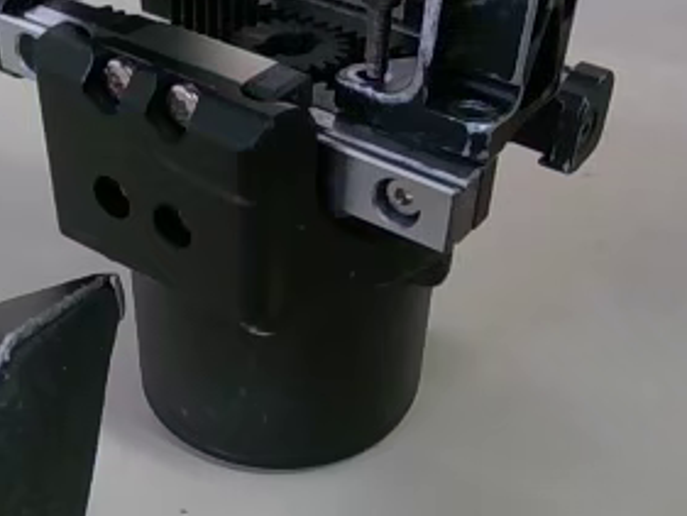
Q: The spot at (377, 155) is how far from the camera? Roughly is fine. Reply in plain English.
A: Measured from the camera, the spot at (377, 155) is 11 centimeters away.
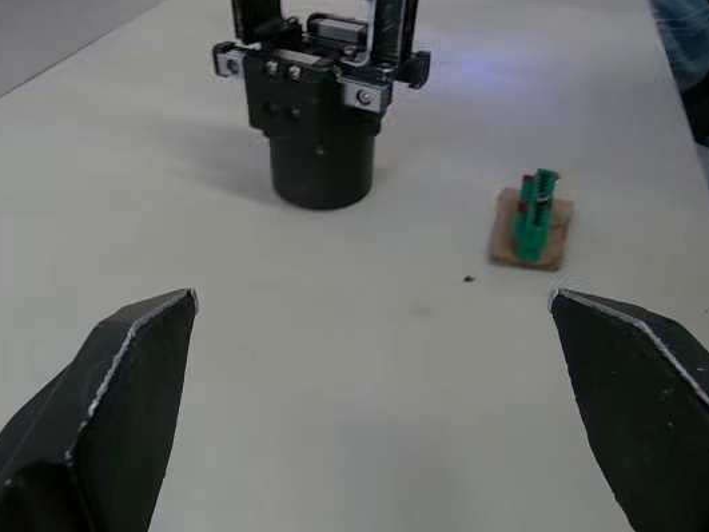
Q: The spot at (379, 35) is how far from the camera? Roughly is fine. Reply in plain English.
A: Measured from the camera, the spot at (379, 35) is 18 centimeters away.
